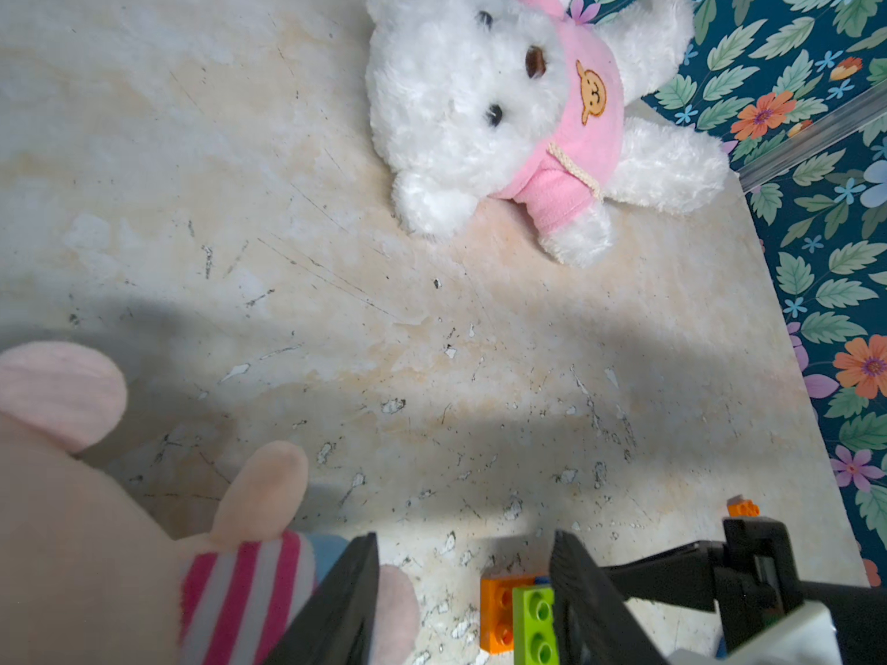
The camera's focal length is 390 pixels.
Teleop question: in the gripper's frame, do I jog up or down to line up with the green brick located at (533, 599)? down
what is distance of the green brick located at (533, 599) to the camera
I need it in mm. 205
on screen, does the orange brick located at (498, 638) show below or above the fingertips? below
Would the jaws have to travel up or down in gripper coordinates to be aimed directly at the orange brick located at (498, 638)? down
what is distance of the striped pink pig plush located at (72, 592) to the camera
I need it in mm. 86
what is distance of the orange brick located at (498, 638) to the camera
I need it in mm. 209
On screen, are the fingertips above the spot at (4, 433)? no
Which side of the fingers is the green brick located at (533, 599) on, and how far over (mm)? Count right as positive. +33
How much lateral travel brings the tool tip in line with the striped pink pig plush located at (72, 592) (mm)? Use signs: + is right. -89
